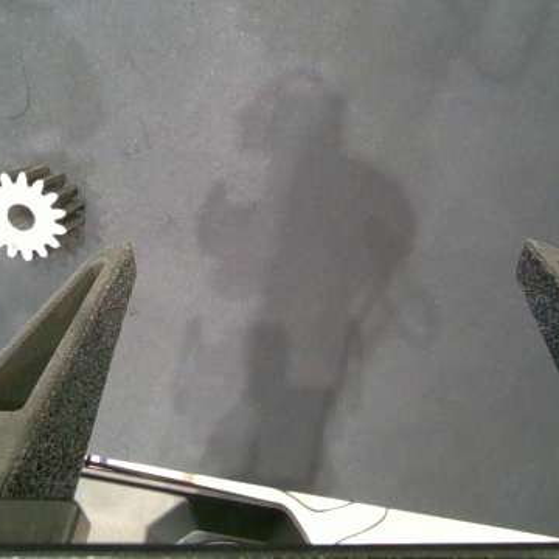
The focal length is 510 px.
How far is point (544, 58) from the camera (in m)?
0.274
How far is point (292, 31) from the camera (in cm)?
27.2
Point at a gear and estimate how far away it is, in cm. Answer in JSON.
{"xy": [33, 207], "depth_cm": 27.7}
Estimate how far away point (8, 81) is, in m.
0.282
